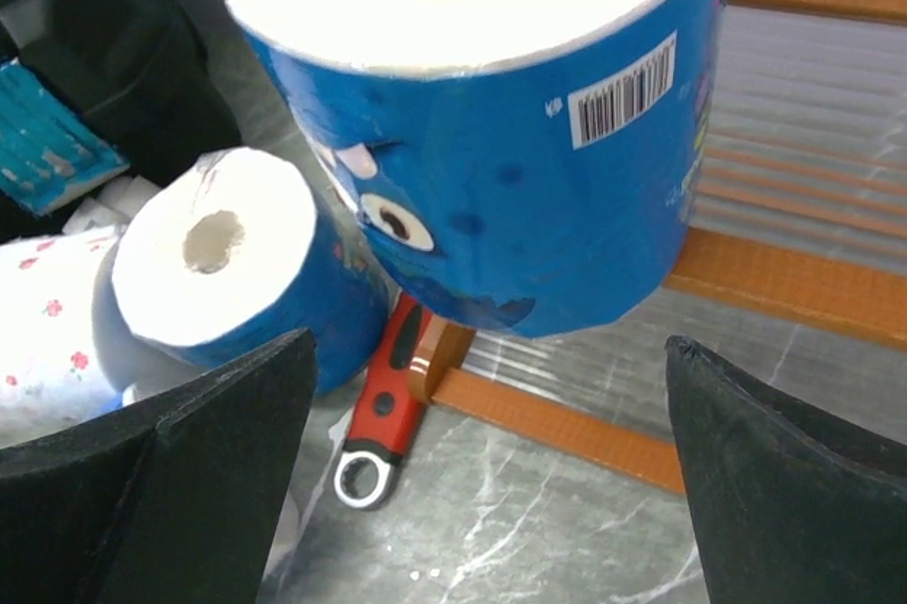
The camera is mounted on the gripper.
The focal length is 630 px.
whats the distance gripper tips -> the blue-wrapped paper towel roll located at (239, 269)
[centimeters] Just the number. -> 19.6
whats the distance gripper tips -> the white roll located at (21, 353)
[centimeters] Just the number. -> 28.8
